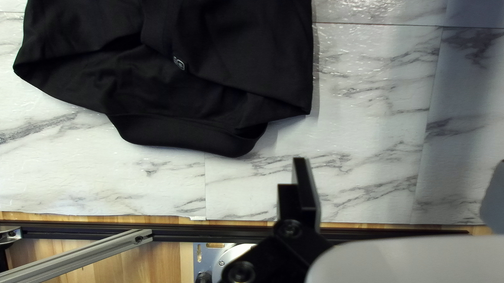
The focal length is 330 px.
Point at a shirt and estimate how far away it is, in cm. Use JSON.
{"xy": [222, 63], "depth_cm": 39.6}
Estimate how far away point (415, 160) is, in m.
0.466
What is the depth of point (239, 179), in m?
0.468
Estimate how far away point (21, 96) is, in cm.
42.8
